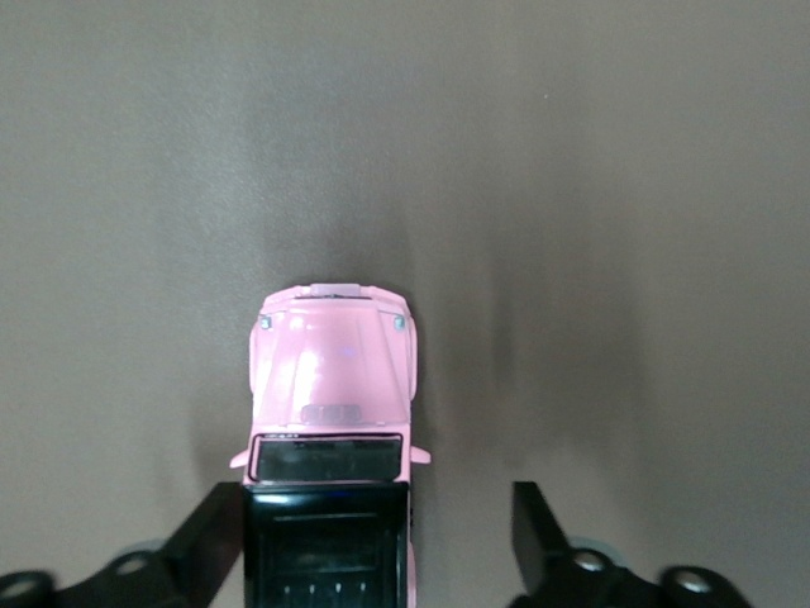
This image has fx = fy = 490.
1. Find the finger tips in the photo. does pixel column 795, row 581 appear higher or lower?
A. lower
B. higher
A
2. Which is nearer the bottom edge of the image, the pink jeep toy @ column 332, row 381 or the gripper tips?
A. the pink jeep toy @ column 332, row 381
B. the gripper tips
B
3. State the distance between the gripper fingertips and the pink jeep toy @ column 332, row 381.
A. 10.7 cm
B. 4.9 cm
B
